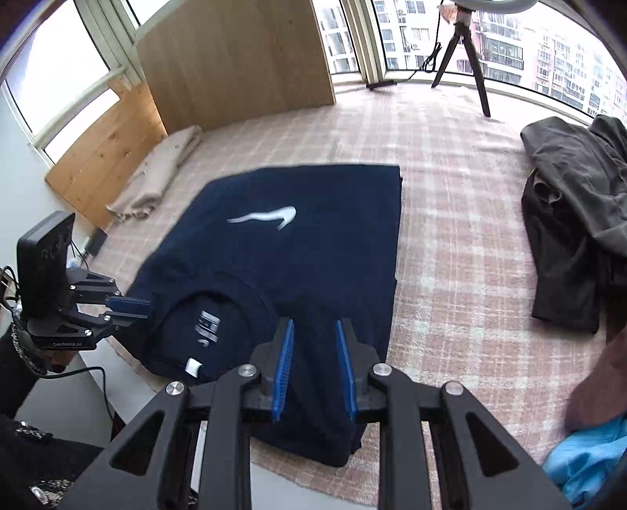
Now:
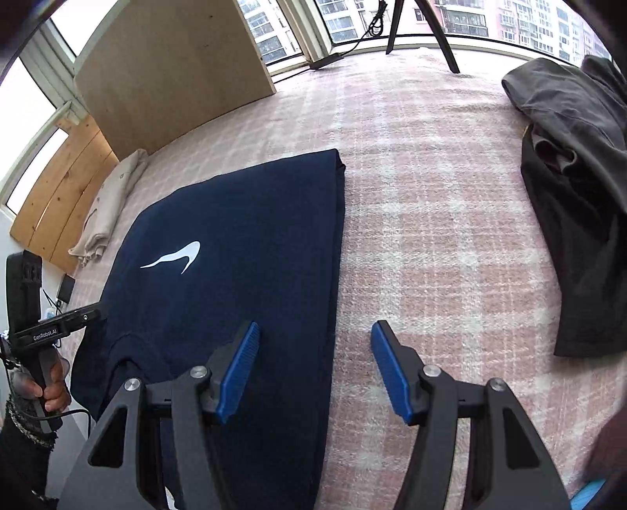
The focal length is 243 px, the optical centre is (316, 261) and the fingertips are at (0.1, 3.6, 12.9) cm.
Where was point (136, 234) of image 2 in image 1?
[211, 197]
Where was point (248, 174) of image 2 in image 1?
[330, 170]
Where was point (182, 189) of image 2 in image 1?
[262, 169]
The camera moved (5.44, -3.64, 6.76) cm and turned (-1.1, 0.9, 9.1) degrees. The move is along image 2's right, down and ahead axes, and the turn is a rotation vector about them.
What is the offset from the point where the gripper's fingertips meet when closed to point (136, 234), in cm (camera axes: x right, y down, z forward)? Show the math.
In image 1: (211, 197)
Lens distortion: too large to triangulate
Depth ≈ 21.9 cm
Right of the camera ≈ -20.3 cm
Down from the camera ≈ -3.0 cm
From the fingertips = (right, down, depth) - fingertips = (-20.3, -3.0, 21.9) - (0.1, 3.6, 12.9) = (-20.4, -6.6, 9.0) cm
Between the fingers? no
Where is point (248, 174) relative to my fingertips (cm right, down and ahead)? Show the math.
In image 1: (330, 170)
Lens distortion: too large to triangulate
Depth ≈ 19.6 cm
Right of the camera ≈ -5.9 cm
Down from the camera ≈ -7.5 cm
From the fingertips = (right, down, depth) - fingertips = (-5.9, -7.5, 19.6) - (0.1, 3.6, 12.9) = (-6.0, -11.1, 6.7) cm
Between the fingers? no
